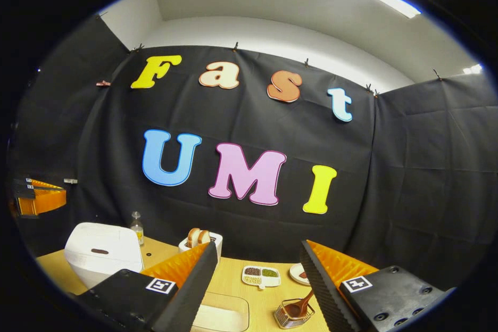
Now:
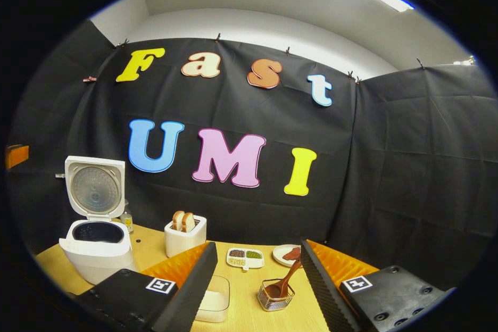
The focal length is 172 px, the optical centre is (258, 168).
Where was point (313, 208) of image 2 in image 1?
[331, 226]
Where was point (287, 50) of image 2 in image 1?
[306, 61]
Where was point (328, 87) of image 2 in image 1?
[347, 101]
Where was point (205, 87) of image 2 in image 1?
[223, 98]
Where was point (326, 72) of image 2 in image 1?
[345, 85]
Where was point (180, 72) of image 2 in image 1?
[197, 82]
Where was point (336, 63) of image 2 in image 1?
[354, 76]
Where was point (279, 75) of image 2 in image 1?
[299, 88]
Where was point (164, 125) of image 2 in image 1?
[180, 137]
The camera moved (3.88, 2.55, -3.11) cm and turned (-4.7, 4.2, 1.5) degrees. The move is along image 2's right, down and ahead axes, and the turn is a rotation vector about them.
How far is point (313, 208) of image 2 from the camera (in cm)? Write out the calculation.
Match in image 1: (331, 226)
Lens distortion: too large to triangulate
Depth by eye ≈ 101.3 cm
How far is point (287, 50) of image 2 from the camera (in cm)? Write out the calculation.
Match in image 1: (306, 61)
Lens distortion: too large to triangulate
Depth by eye ≈ 98.4 cm
